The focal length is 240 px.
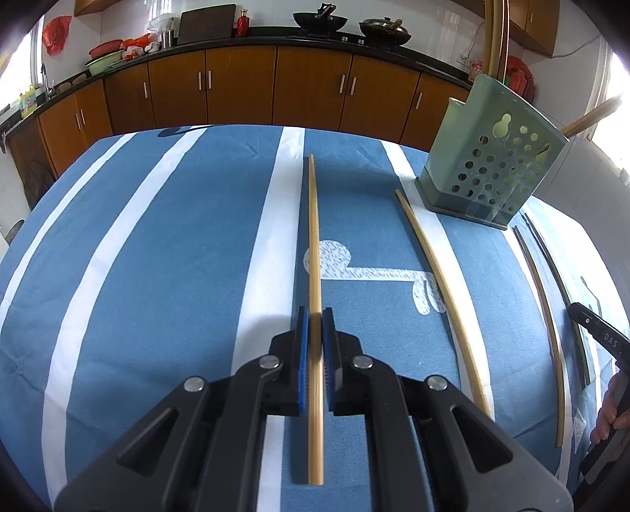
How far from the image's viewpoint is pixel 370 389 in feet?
0.207

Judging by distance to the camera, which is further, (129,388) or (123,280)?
(123,280)

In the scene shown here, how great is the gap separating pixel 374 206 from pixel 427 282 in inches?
3.26

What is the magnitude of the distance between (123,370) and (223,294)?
0.261 ft

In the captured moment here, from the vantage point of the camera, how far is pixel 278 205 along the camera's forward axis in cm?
19.0

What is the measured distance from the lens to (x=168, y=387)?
95 mm

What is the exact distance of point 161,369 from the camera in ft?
0.326

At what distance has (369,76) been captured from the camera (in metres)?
0.984

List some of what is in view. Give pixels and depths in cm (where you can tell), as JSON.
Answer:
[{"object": "blue tablecloth", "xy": [165, 252], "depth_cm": 14.6}, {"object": "dark board", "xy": [207, 23]}, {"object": "red bag", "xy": [53, 33]}, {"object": "dark countertop", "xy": [256, 39]}]

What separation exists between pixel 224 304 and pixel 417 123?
4.899ft

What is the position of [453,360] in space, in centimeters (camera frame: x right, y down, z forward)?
(8.8, 6.5, 12.4)

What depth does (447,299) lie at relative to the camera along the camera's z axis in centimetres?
15.0

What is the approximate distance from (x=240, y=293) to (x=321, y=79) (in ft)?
4.229

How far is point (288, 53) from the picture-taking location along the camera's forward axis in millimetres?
889

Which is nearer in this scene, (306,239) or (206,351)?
(206,351)

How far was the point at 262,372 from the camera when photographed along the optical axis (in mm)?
69

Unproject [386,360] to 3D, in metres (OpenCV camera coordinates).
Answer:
(0.041, 0.058, 0.122)

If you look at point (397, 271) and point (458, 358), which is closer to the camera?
point (458, 358)
